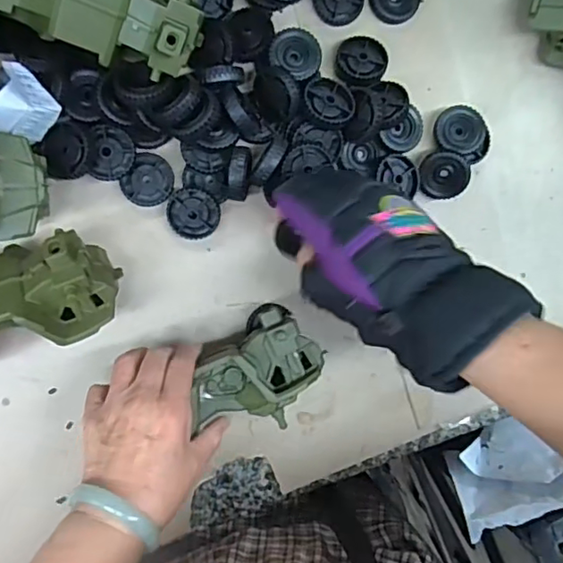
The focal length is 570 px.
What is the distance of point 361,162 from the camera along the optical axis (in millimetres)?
516

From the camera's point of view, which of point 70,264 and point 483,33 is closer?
point 70,264

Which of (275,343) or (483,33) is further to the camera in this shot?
(483,33)

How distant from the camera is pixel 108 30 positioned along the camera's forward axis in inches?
15.85

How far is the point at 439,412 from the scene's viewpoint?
53.9 centimetres

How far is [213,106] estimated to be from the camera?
44.3 centimetres

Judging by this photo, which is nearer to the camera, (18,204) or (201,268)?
(18,204)

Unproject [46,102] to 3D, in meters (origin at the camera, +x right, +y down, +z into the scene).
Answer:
(-0.179, -0.136, 0.437)

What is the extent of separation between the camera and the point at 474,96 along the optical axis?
1.756 feet

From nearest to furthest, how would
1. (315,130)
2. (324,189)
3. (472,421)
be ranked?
(324,189), (315,130), (472,421)

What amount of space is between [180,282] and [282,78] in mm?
191

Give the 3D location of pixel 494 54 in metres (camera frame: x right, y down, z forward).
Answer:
(0.197, -0.209, 0.529)

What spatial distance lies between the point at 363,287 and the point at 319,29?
0.888ft

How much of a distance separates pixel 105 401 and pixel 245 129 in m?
0.23

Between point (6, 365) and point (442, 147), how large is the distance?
1.372 ft

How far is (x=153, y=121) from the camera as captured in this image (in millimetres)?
456

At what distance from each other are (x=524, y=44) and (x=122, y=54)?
1.196ft

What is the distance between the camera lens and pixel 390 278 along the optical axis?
1.196 feet

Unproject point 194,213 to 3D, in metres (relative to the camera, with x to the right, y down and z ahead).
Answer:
(-0.074, -0.058, 0.485)

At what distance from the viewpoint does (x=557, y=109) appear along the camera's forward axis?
1.803ft

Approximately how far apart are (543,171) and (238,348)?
33.9cm

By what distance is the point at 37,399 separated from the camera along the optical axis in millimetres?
487

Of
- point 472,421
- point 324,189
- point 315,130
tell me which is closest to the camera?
point 324,189
